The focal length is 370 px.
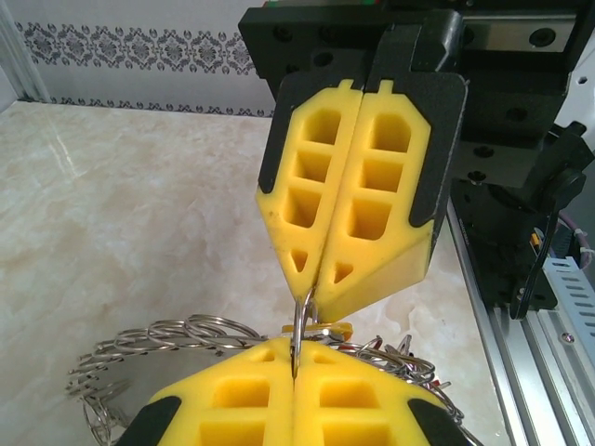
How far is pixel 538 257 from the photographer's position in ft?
1.116

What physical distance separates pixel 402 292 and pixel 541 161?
0.562 feet

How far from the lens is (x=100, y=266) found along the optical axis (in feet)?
1.280

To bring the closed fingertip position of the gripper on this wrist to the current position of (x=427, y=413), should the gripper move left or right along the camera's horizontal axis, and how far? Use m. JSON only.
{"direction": "right", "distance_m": 0.021}

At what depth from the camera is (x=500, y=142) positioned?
125 mm

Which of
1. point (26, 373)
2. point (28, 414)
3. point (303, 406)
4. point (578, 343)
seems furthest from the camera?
point (578, 343)

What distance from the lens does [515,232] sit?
381mm

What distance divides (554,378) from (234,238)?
33.4 cm

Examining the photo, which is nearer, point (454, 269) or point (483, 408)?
point (483, 408)

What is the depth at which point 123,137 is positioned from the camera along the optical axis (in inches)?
22.23

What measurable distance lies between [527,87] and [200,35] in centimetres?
61.2

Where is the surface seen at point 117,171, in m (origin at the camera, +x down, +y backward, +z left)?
(-0.076, -0.507, 0.242)

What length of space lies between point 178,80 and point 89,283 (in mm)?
439

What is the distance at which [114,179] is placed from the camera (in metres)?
0.493

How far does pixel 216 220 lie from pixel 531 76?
37.2 centimetres

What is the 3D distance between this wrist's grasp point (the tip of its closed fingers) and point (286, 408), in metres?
0.033

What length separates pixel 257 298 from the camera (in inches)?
14.37

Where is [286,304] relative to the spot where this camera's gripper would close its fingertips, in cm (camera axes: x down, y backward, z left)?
(4.3, -26.7, 0.5)

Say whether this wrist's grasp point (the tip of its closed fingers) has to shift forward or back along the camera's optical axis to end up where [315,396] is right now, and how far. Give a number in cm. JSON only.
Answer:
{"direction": "back", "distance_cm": 2.9}

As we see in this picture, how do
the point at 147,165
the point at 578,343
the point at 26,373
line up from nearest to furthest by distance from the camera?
the point at 26,373 → the point at 578,343 → the point at 147,165

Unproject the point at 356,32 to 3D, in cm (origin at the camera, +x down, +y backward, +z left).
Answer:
(-5.8, -10.9, -2.0)

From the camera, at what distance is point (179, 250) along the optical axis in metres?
0.407

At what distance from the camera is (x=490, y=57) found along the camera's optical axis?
0.361ft

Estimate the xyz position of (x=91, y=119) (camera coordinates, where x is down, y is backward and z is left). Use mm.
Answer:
(-178, -604, 333)

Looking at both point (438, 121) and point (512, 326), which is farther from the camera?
point (512, 326)

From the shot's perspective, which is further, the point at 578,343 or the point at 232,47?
the point at 232,47

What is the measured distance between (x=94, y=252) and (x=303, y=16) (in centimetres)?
37.6
